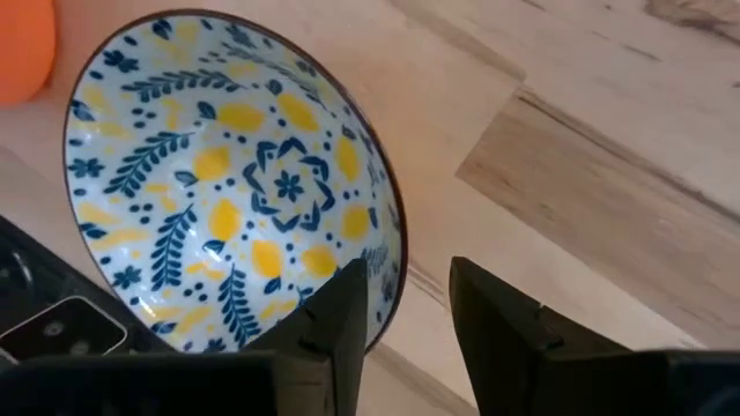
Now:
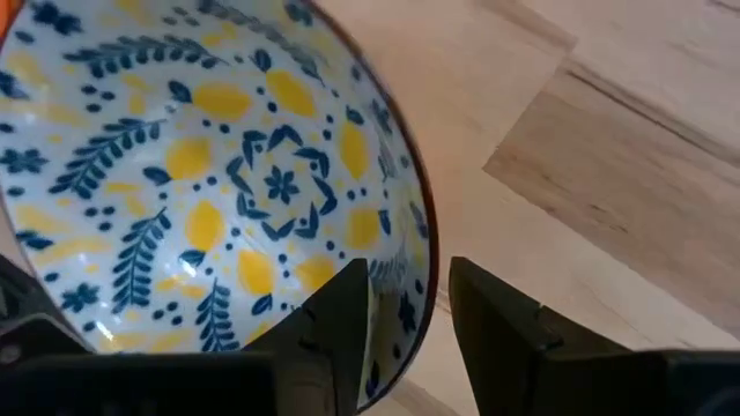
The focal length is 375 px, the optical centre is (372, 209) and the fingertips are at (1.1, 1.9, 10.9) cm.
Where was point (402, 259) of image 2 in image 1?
[384, 247]
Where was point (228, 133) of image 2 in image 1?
[244, 143]
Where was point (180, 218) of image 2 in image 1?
[205, 213]
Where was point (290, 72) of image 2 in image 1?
[298, 96]
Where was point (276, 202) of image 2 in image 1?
[285, 200]
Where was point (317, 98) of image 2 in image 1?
[319, 117]
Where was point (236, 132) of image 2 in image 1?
[251, 142]
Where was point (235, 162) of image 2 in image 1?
[250, 167]
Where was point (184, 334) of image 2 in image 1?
[209, 309]
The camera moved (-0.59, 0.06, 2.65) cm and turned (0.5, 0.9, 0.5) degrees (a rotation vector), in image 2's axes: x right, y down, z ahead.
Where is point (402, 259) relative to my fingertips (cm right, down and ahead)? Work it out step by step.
In image 1: (384, 247)
Lens distortion: small
With the camera's turn undone = (384, 247) rotated by (-0.5, -0.9, -0.5) degrees = (378, 250)
Parallax in x = 378 - 402 = -24 px
Pixels from centre = 378 - 372 = 6 px
Depth = (focal length × move right - pixels from centre × move ahead) / parallax = (375 × (-0.59) - 6 × 2.65) / (-24) = (-221.25 - 15.9) / (-24) = -237.15 / (-24) = 9.9 cm
Right of the camera = (x - centre x) × depth / focal length = (402 - 372) × 9.9 / 375 = 0.8 cm
Down from the camera = (y - centre y) × depth / focal length = (259 - 209) × 9.9 / 375 = 1.3 cm
Offset = (right, down, depth) - fingertips = (0.8, 1.3, 9.9) - (1.1, 1.9, 10.9) = (-0.3, -0.6, -1.0) cm
Between the fingers? yes
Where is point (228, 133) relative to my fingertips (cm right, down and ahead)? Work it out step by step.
In image 1: (244, 143)
Lens distortion: small
With the camera's turn undone = (244, 143) rotated by (-0.5, -0.9, -0.5) degrees = (237, 147)
Parallax in y = 147 - 133 = 14 px
Pixels from centre = 147 - 209 = -62 px
Depth = (focal length × move down - pixels from centre × move ahead) / parallax = (375 × 0.06 - (-62) × 2.65) / 14 = (22.5 - (-164.3)) / 14 = 186.8 / 14 = 13.3 cm
Right of the camera = (x - centre x) × depth / focal length = (228 - 372) × 13.3 / 375 = -5.1 cm
Down from the camera = (y - centre y) × depth / focal length = (133 - 209) × 13.3 / 375 = -2.7 cm
Offset = (right, down, depth) - fingertips = (-5.1, -2.7, 13.3) - (1.1, 1.9, 10.9) = (-6.2, -4.6, 2.4) cm
Between the fingers? no
